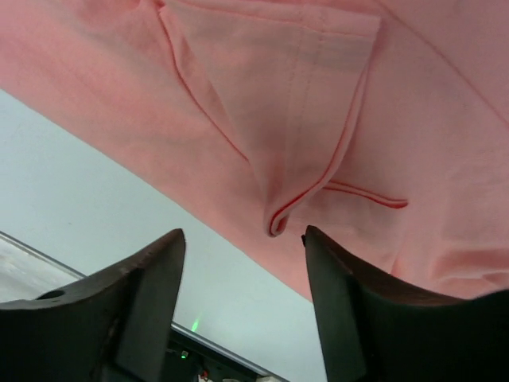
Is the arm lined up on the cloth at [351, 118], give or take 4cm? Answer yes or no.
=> No
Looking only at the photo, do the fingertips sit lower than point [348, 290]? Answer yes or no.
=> No
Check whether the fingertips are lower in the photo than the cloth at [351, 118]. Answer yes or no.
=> Yes
